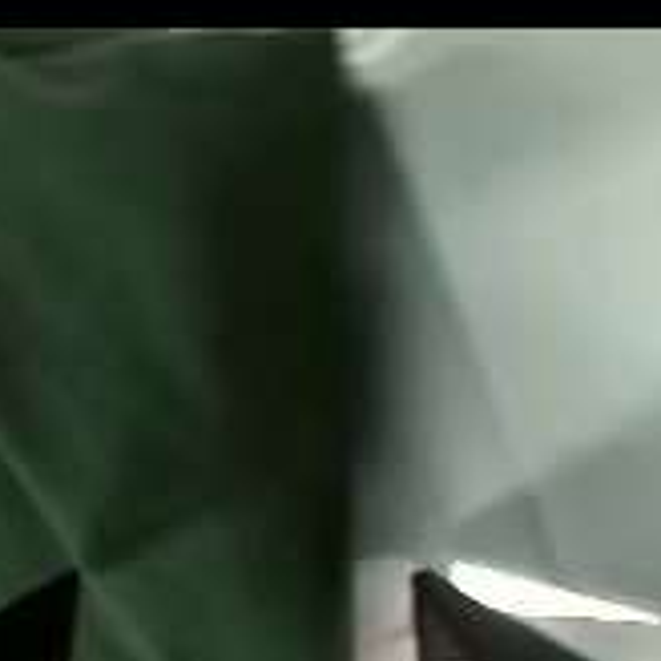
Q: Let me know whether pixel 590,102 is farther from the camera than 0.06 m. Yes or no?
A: yes
